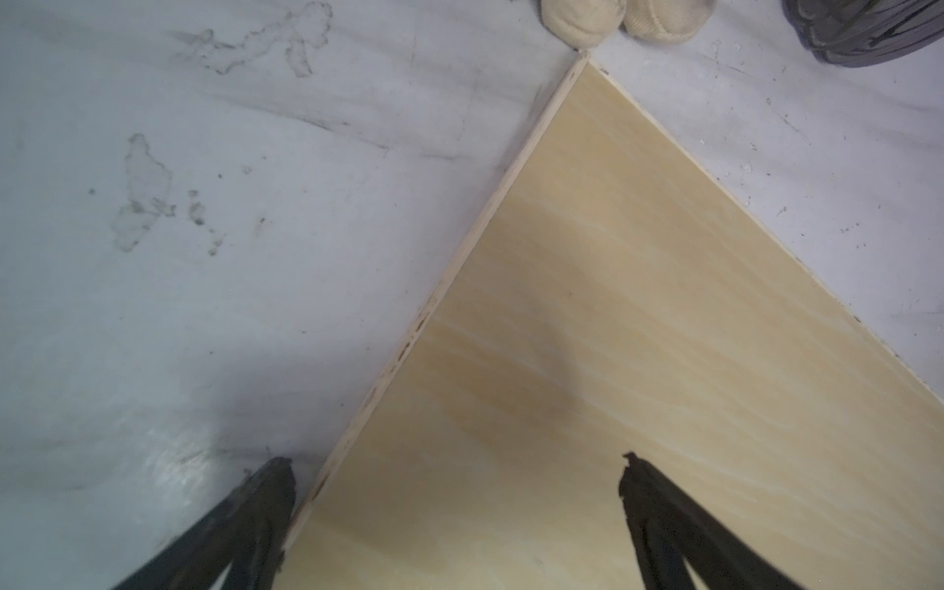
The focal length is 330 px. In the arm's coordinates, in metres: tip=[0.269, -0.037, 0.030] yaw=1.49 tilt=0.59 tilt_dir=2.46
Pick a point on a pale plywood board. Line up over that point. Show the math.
Pale plywood board: pixel (627, 322)
Going straight down, the gripper lands at: (450, 456)
Error right in the image ~ 0.071 m
Error up in the image ~ 0.039 m
Image right, in the arm's axes = (cos(yaw), sin(yaw)) = (cos(1.49), sin(1.49)) = (0.081, 0.997)
Image up, in the arm's axes = (-sin(yaw), cos(yaw)) = (-0.997, 0.081)
Move = error right * image right + error up * image up = 0.071 * (0.081, 0.997) + 0.039 * (-0.997, 0.081) = (-0.033, 0.074) m
New position = tip + move = (0.269, -0.037) + (-0.033, 0.074) = (0.236, 0.037) m
Distance to move = sqrt((-0.033)**2 + 0.074**2) = 0.081 m
Lined up before moving (within 0.02 m)? 0.081 >= 0.02, so no
